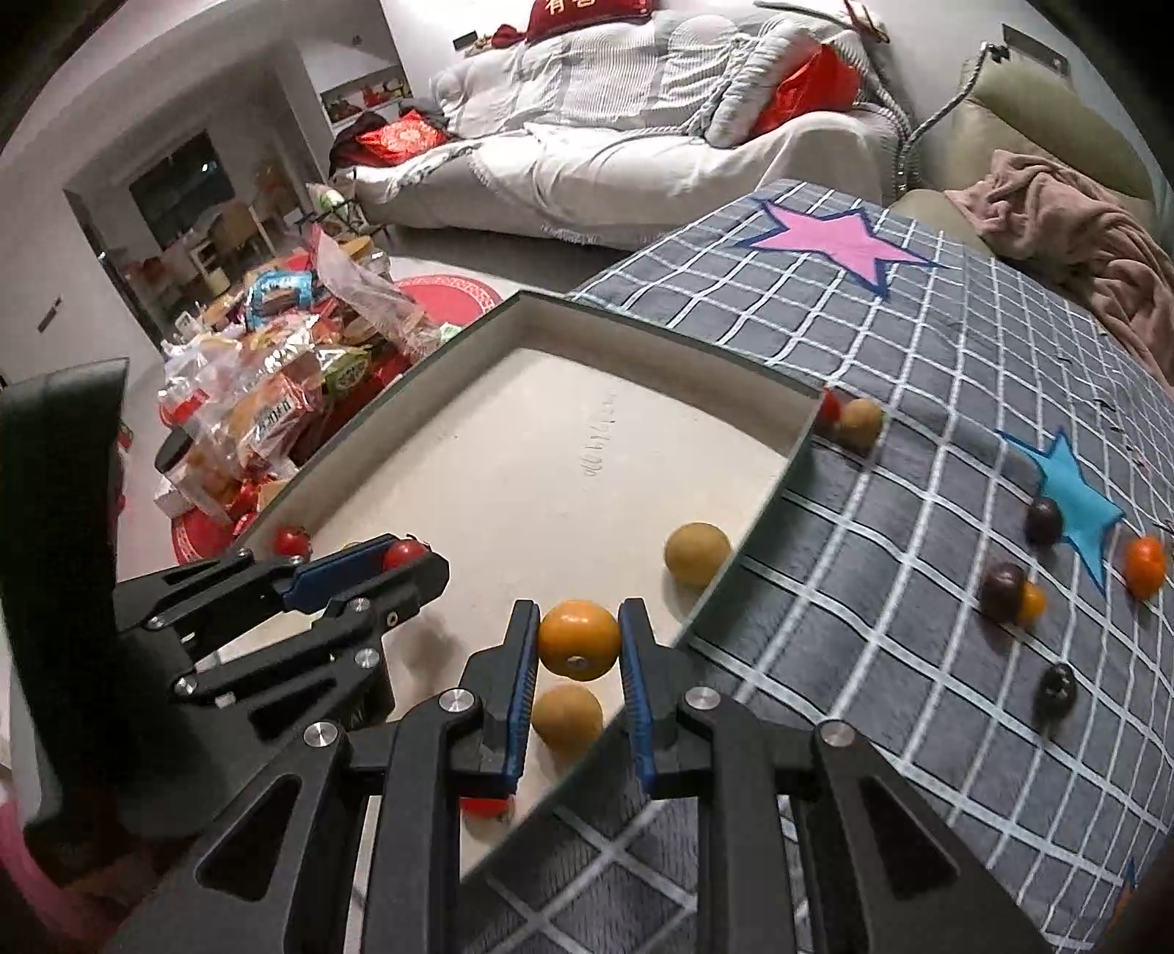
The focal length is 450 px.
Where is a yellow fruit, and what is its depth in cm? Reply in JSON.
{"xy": [698, 548], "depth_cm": 16.8}
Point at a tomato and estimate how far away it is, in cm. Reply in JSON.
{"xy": [405, 551], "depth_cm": 16.8}
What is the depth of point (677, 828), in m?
0.130
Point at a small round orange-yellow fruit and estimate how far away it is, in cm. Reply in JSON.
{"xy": [577, 634], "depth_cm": 10.5}
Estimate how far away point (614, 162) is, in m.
0.951
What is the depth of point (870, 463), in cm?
19.9
